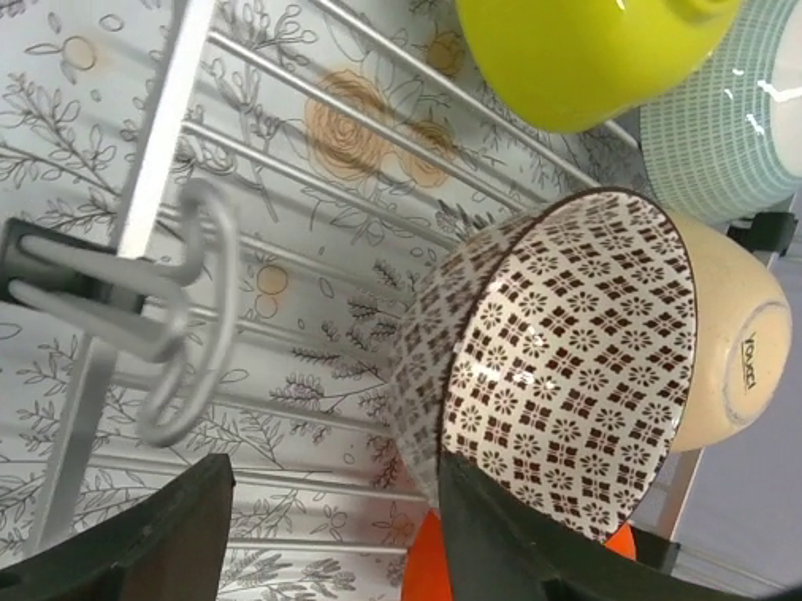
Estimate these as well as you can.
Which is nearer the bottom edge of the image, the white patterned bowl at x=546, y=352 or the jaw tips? the jaw tips
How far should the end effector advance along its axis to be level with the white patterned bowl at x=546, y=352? 3.0 inches
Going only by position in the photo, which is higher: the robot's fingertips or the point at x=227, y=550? the robot's fingertips
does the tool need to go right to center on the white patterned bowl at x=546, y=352 yes
